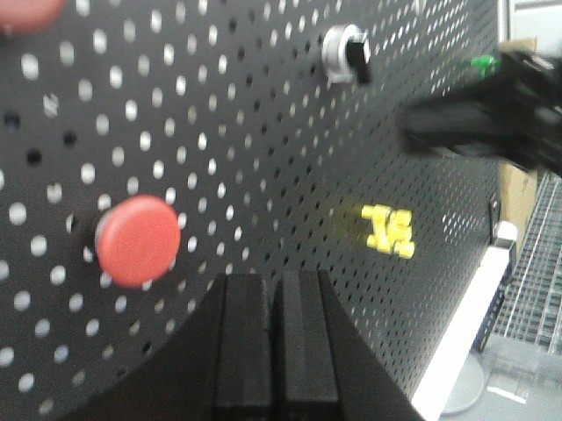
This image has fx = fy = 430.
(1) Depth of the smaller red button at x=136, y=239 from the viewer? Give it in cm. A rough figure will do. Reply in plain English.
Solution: From the viewpoint of this photo, the smaller red button at x=136, y=239 is 20 centimeters away.
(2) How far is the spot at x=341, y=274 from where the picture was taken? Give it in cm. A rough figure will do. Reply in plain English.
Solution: The depth of the spot at x=341, y=274 is 38 centimeters.
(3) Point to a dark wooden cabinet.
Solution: I don't see a dark wooden cabinet.
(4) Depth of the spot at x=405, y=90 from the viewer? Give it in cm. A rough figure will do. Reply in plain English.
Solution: The spot at x=405, y=90 is at a depth of 43 centimeters.
